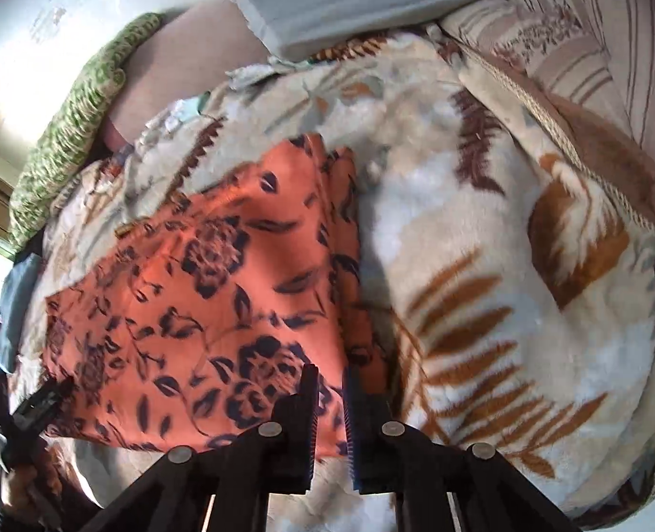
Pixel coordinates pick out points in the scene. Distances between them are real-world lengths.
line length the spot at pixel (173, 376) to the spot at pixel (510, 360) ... 23.0 cm.
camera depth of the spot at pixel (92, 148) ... 54.1 cm.
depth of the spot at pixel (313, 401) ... 9.1 cm.
